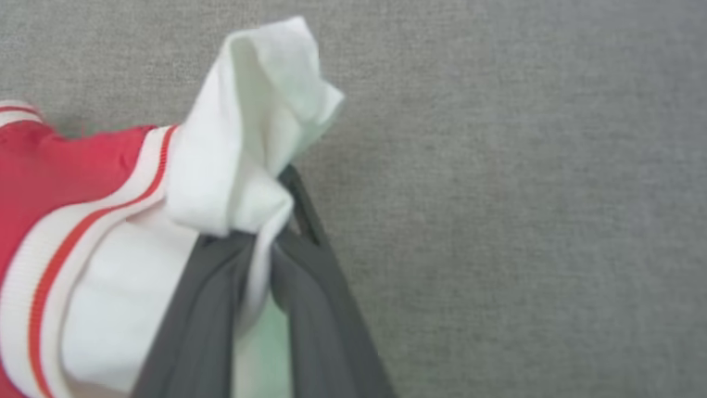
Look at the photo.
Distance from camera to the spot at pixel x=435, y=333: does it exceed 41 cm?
nope

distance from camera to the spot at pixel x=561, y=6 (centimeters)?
20.9

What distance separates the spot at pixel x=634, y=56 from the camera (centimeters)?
20.5

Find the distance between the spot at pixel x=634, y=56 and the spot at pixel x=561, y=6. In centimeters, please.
3.5

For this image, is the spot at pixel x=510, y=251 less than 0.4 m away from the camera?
yep

